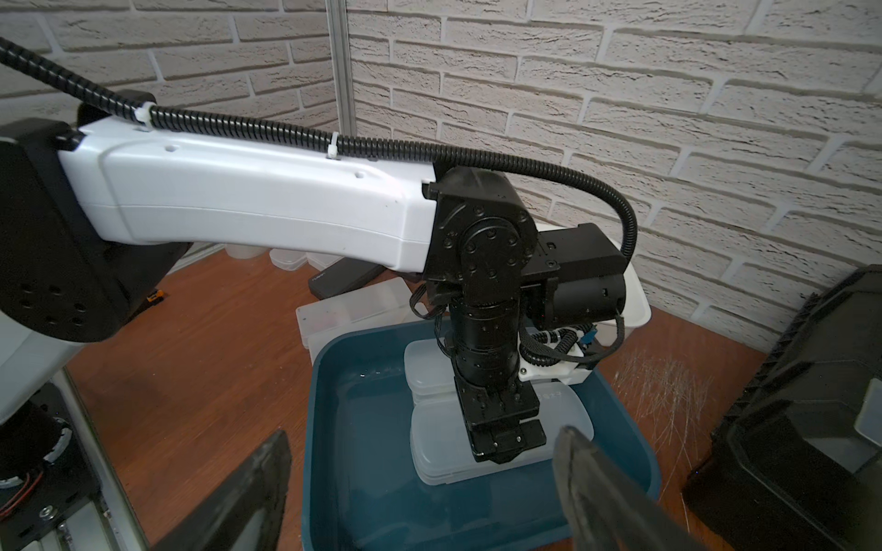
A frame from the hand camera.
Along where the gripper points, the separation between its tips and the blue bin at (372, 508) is 12.8 centimeters.
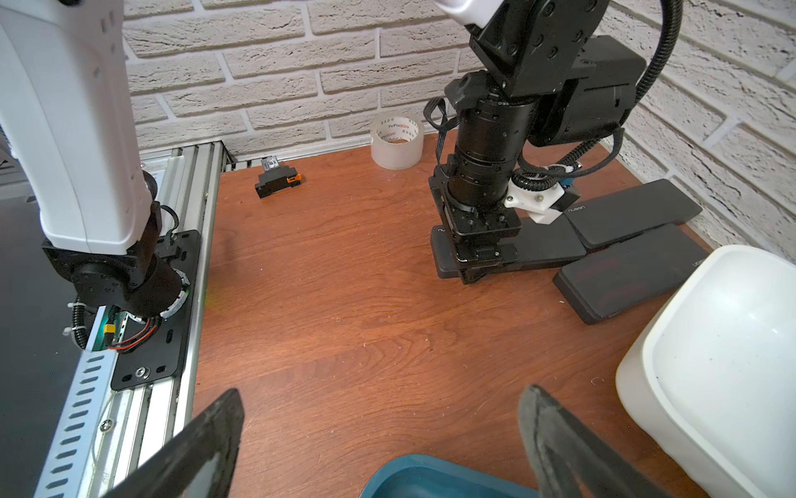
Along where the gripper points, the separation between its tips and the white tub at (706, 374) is 15.3 centimeters.
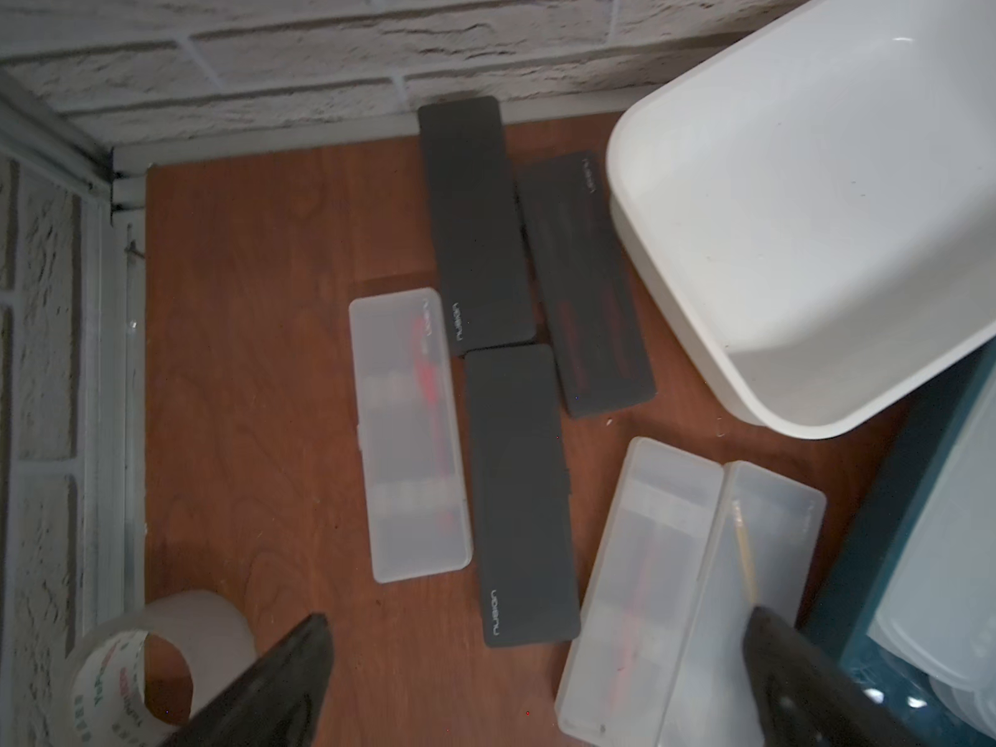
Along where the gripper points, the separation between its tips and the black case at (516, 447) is 19.2 centimeters.
